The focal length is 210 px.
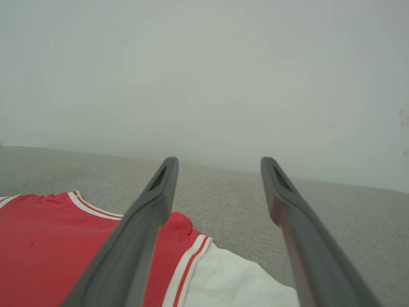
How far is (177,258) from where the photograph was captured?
220 mm

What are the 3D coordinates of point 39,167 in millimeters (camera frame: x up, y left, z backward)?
(-29, 335, -430)

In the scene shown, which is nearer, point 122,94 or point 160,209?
point 160,209

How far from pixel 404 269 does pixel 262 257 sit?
16.4 cm

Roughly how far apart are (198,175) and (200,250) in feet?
0.61

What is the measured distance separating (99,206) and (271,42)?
0.48 m

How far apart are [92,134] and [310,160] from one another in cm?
68.3

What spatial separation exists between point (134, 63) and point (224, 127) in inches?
11.88

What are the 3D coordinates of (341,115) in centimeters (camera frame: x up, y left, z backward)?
(9.5, -33.8, -48.8)

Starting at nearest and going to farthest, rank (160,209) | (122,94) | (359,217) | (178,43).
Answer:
(160,209) → (359,217) → (178,43) → (122,94)

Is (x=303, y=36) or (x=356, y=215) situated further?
(x=303, y=36)

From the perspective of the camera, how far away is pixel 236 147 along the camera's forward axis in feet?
1.95

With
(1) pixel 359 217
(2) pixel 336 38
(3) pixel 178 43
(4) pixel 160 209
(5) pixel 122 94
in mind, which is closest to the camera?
(4) pixel 160 209

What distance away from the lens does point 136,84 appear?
1.948ft

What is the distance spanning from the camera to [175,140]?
634 millimetres

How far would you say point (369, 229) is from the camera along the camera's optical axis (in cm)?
26.9

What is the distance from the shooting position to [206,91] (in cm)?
55.1

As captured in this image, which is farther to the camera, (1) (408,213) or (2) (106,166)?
(2) (106,166)

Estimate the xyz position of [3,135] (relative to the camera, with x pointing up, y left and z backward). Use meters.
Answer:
(0.072, 0.794, -0.829)

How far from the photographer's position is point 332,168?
21.46 inches

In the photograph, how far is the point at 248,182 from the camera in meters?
0.38

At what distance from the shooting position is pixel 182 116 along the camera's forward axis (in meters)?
0.60

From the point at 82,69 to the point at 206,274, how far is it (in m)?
0.66
